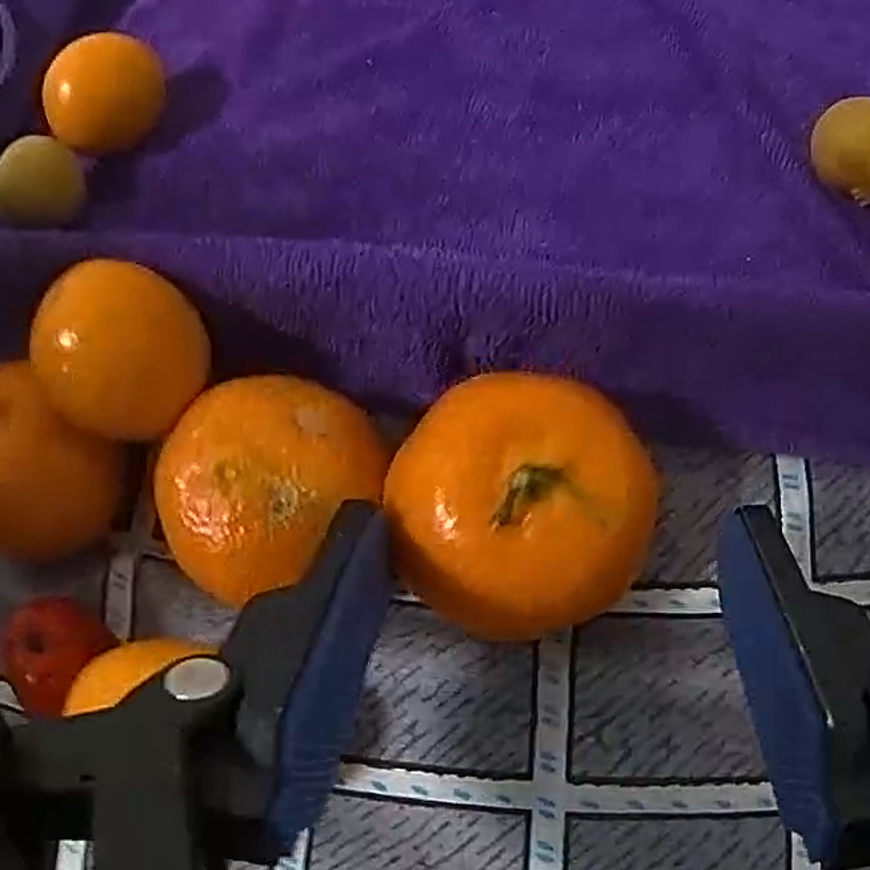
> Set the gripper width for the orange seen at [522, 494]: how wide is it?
About 4.0cm, judging by the image.
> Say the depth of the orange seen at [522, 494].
It's about 11.3cm away.
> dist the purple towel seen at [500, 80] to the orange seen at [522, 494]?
About 13.0cm apart.
